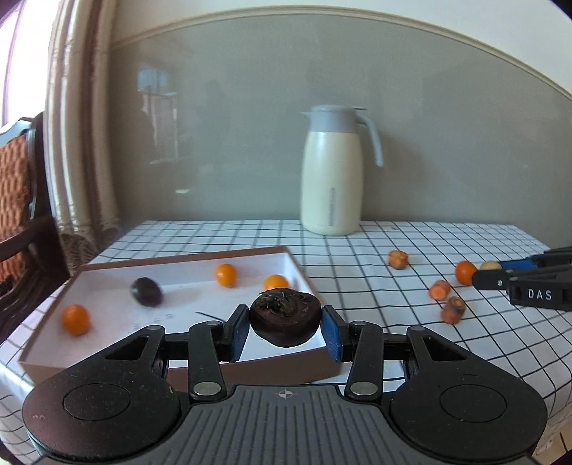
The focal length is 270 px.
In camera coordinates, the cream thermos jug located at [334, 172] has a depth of 513 millimetres.
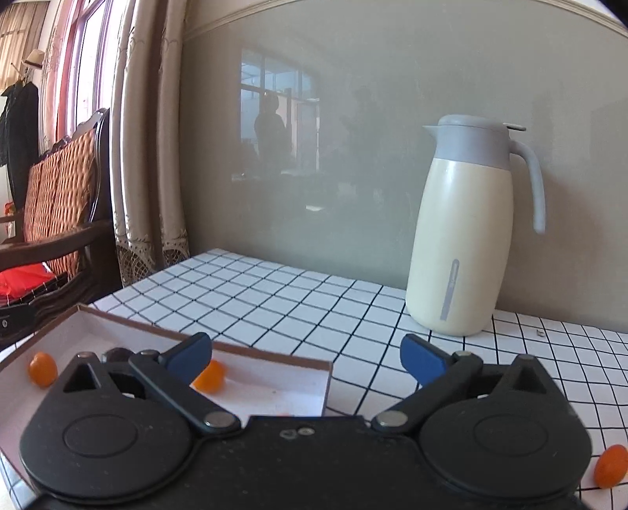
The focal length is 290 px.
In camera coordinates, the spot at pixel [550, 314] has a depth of 371 millimetres.
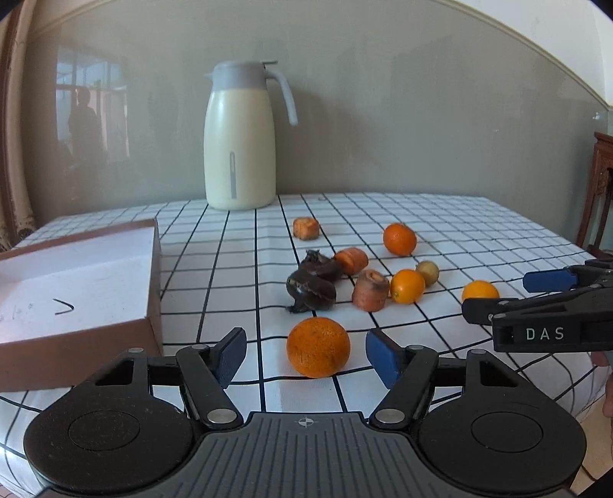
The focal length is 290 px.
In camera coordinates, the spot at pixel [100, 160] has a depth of 506 millimetres.
